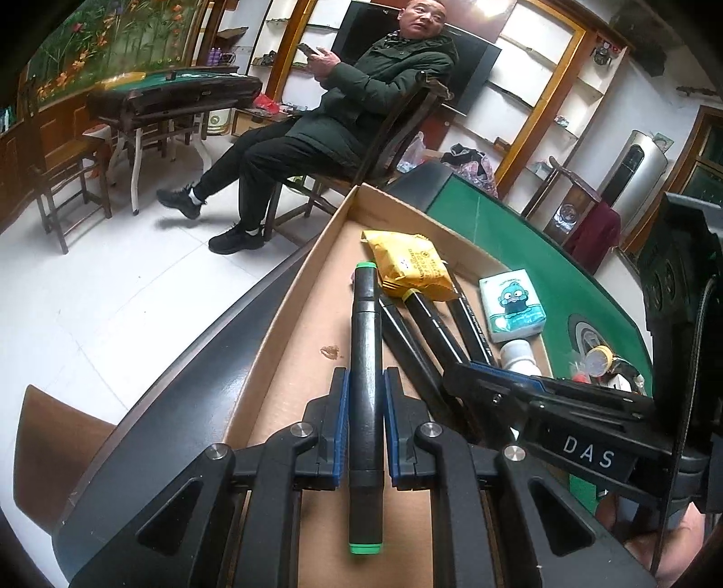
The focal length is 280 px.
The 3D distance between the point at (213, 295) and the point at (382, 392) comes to 107.5 centimetres.
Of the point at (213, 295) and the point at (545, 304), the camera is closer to the point at (545, 304).
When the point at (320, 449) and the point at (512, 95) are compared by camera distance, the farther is the point at (512, 95).
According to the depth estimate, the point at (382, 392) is 10.8 centimetres from the camera.
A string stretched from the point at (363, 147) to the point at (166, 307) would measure 93.6 centimetres.
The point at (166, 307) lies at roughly 88.1 centimetres from the camera.
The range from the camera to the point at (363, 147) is 85.8 centimetres.
